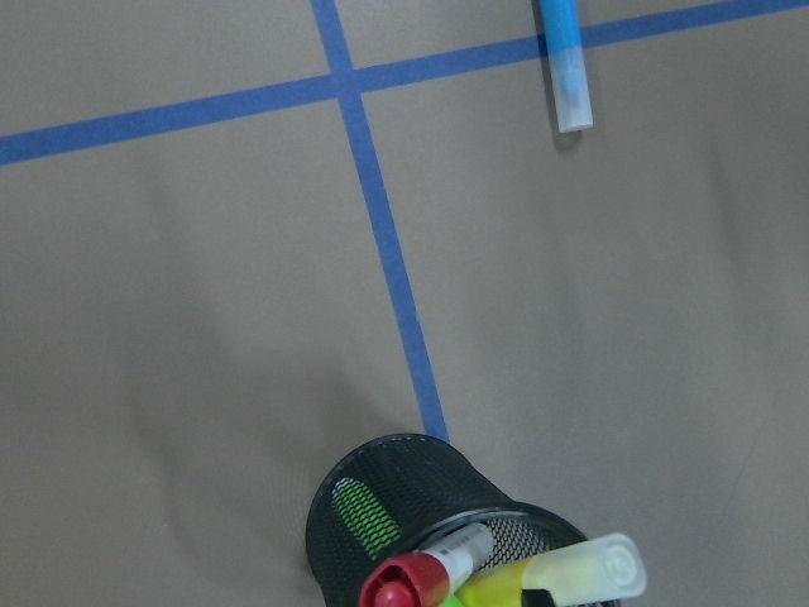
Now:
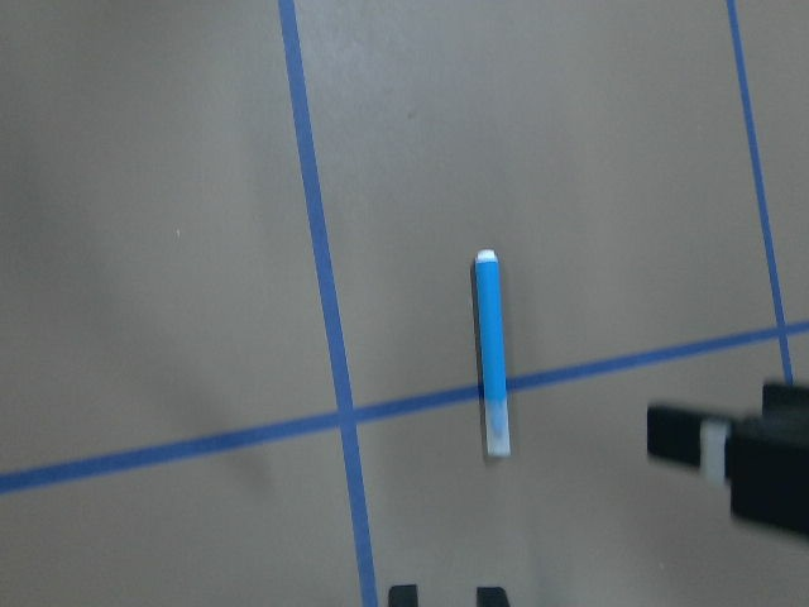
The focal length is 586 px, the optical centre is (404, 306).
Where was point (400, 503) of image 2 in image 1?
[439, 206]
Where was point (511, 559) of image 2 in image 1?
[603, 281]
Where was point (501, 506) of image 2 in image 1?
[584, 209]
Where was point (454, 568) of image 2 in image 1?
[525, 294]
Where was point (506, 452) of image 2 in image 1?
[587, 124]
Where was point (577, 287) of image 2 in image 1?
out of view
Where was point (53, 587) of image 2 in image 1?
out of view
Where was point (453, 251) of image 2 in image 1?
out of view
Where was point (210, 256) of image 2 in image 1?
out of view
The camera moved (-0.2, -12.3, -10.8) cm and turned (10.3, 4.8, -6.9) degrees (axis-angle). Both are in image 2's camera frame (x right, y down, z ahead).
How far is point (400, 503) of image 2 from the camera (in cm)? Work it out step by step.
Same point in image 1: (439, 206)
Lens distortion: small
With the camera's turn undone = (439, 206) rotated by (-10.3, -4.8, 6.9) degrees = (395, 314)
Parallax in y = 314 - 503 = -189 px
Pixels from centre = 314 - 306 = 8 px
Depth = (focal length * move down - pixels from centre * move ahead) / parallax = (586 * (-12.3) - 8 * (-10.8)) / (-189) = (-7207.8 - (-86.4)) / (-189) = -7121.4 / (-189) = 37.7 cm
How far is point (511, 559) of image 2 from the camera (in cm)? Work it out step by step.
Same point in image 1: (603, 281)
Lens distortion: small
With the camera's turn undone = (603, 281) rotated by (-10.3, -4.8, 6.9) degrees = (547, 407)
Parallax in y = 407 - 559 = -152 px
Pixels from centre = 407 - 306 = 101 px
Depth = (focal length * move down - pixels from centre * move ahead) / parallax = (586 * (-12.3) - 101 * (-10.8)) / (-152) = (-7207.8 - (-1090.8)) / (-152) = -6117 / (-152) = 40.2 cm
